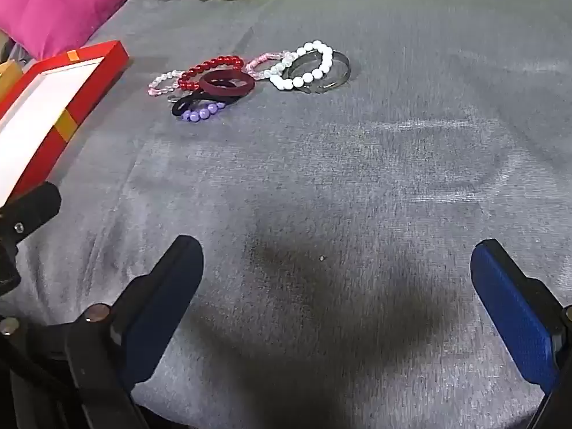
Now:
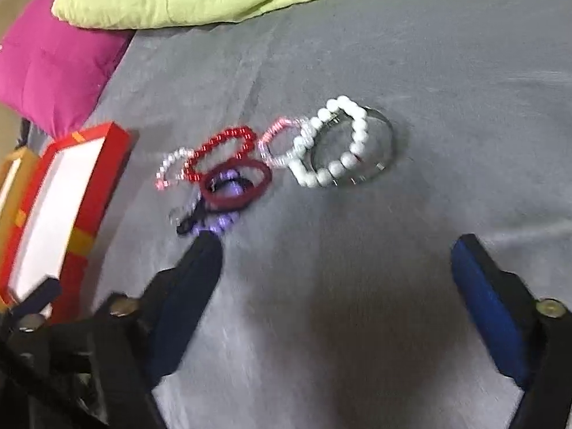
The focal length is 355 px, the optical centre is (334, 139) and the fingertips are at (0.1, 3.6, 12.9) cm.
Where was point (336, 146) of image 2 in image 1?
[309, 66]
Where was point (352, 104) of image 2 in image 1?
[323, 46]
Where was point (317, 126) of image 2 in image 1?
[295, 56]
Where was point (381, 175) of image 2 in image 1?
[337, 87]
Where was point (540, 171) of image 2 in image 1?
[449, 98]
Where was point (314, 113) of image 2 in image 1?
[294, 50]
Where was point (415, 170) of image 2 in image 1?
[362, 87]
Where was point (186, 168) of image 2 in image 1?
[180, 79]
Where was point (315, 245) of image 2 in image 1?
[283, 122]
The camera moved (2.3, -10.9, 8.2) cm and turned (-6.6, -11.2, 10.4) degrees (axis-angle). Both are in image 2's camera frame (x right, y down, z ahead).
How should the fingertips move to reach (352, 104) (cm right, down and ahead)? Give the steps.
Same point in image 1: (323, 46)
Lens distortion: small
Corrected for the turn = (323, 46) rotated by (6.6, 11.2, -10.4) degrees = (372, -3)
Parallax in y = -3 − 104 = -107 px
Pixels from centre = -3 − 139 = -142 px
Depth = (focal length × move down − pixels from centre × move ahead) / parallax = (355 × (-10.9) − (-142) × 8.2) / (-107) = (-3869.5 − (-1164.4)) / (-107) = -2705.1 / (-107) = 25.3 cm
Right of the camera = (x − centre x) × depth / focal length = (352 − 334) × 25.3 / 355 = 1.3 cm
Down from the camera = (y − centre y) × depth / focal length = (104 − 139) × 25.3 / 355 = -2.5 cm
Offset = (right, down, depth) − fingertips = (1.3, -2.5, 25.3) − (0.1, 3.6, 12.9) = (1.2, -6.1, 12.4) cm
Would the fingertips close on that exact spot? no
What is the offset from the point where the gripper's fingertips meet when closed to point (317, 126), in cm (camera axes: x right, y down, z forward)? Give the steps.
Same point in image 1: (295, 56)
Lens distortion: small
Corrected for the turn = (295, 56) rotated by (6.6, 11.2, -10.4) degrees = (346, 15)
Parallax in y = 15 − 126 = -111 px
Pixels from centre = 15 − 139 = -124 px
Depth = (focal length × move down − pixels from centre × move ahead) / parallax = (355 × (-10.9) − (-124) × 8.2) / (-111) = (-3869.5 − (-1016.8)) / (-111) = -2852.7 / (-111) = 25.7 cm
Right of the camera = (x − centre x) × depth / focal length = (317 − 334) × 25.7 / 355 = -1.2 cm
Down from the camera = (y − centre y) × depth / focal length = (126 − 139) × 25.7 / 355 = -0.9 cm
Offset = (right, down, depth) − fingertips = (-1.2, -0.9, 25.7) − (0.1, 3.6, 12.9) = (-1.3, -4.5, 12.8) cm
Would the fingertips close on that exact spot? no
